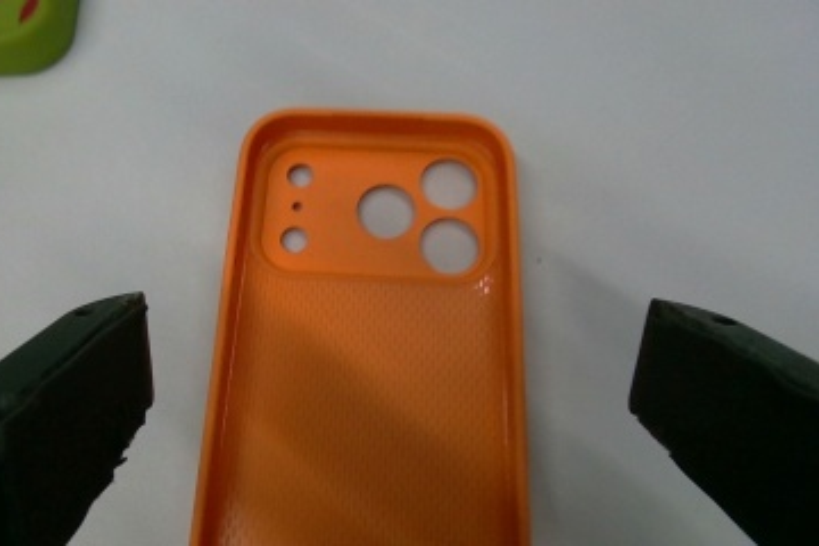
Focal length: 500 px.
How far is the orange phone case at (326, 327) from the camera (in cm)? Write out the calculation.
True size ~ 7.8 cm
Edges: (217, 327), (522, 327)
Size in pixels = 522 - 217 = 305 px
Distance from the camera = focal length * true size / size in pixels = 500 * 7.8 / 305 = 12.8 cm
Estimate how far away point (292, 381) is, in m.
0.128
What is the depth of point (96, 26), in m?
0.167
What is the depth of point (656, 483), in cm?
11.7
